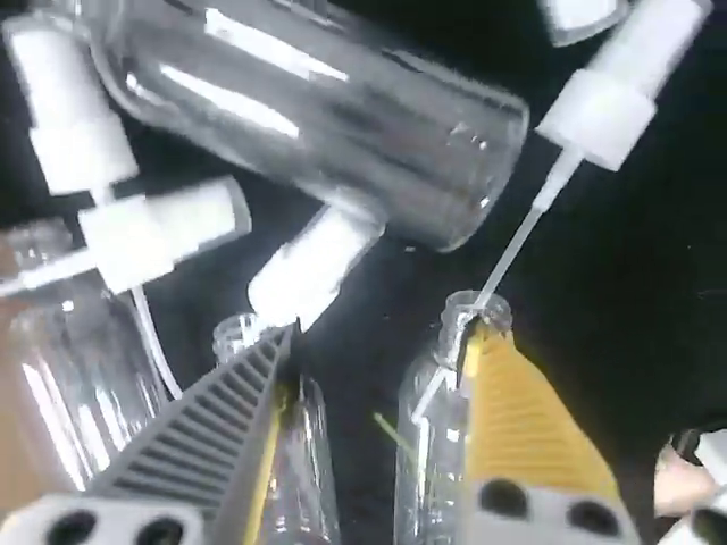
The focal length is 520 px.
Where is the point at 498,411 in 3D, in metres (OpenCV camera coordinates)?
(0.029, 0.028, 0.100)

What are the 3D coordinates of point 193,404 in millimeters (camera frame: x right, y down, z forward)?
(-30, 27, 100)

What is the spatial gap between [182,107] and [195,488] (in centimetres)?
8.6

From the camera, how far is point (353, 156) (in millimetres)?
125

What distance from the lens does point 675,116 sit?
0.146 m

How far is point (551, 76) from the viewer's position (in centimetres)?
14.4

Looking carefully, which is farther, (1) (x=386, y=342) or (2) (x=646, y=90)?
(1) (x=386, y=342)

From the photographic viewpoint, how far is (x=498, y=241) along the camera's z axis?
0.538 ft

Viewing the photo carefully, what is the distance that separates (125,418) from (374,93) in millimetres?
127

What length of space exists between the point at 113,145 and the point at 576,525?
142 mm

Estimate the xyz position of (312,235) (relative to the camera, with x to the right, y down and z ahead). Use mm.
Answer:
(-11, -9, 153)

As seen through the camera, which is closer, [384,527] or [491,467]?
[491,467]

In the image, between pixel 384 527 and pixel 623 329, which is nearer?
pixel 623 329

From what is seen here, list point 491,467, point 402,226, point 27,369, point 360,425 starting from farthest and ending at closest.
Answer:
point 360,425 → point 27,369 → point 402,226 → point 491,467

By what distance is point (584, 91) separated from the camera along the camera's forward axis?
0.140m

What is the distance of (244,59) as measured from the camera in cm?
12.0

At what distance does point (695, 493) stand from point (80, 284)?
9.02 inches

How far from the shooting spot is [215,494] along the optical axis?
8.3 centimetres

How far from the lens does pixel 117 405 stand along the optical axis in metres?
0.166

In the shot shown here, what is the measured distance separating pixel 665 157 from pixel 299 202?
0.359ft

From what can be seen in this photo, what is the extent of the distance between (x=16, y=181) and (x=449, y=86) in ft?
0.475

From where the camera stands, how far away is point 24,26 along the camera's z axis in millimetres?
134

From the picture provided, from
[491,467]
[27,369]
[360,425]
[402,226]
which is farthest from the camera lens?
[360,425]
